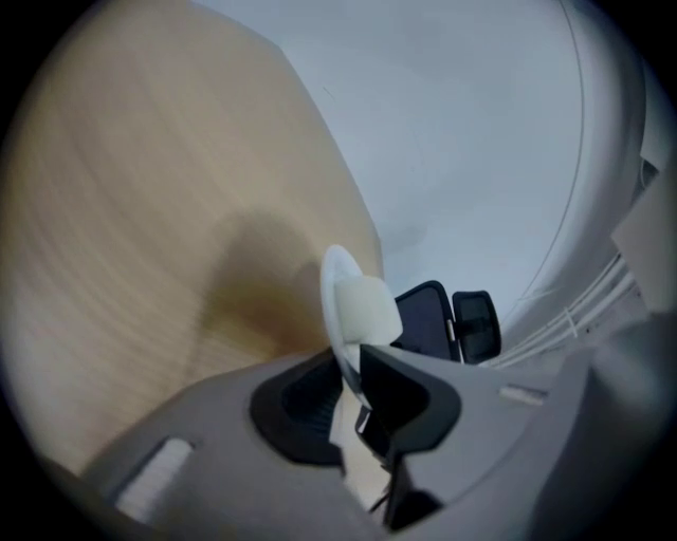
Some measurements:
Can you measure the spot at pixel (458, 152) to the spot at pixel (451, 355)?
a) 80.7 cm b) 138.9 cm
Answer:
a) 80.7 cm
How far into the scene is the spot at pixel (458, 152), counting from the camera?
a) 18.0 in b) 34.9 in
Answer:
a) 18.0 in
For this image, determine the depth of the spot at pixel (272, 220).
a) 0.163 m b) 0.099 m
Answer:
a) 0.163 m
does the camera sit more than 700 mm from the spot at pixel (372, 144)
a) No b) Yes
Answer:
a) No
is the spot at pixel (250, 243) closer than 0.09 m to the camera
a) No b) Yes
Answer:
a) No
